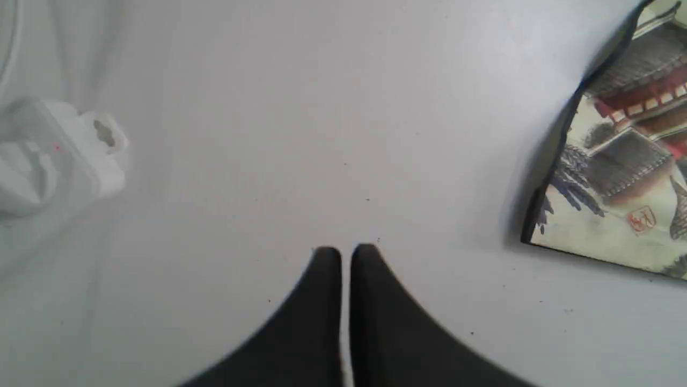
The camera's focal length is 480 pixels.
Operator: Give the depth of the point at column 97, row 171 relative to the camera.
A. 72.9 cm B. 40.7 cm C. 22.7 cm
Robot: C
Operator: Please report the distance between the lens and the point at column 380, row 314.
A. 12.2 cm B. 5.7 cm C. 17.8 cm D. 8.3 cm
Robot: D
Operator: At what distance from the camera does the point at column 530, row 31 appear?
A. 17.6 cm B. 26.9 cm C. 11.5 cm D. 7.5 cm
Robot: B
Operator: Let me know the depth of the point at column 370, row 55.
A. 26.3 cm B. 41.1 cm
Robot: A
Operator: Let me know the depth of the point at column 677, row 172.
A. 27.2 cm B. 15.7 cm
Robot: A
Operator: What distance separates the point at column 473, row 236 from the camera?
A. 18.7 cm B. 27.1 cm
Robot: B
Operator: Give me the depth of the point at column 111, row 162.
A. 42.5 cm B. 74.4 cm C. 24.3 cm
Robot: C
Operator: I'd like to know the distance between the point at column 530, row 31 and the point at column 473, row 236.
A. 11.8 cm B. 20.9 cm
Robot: A
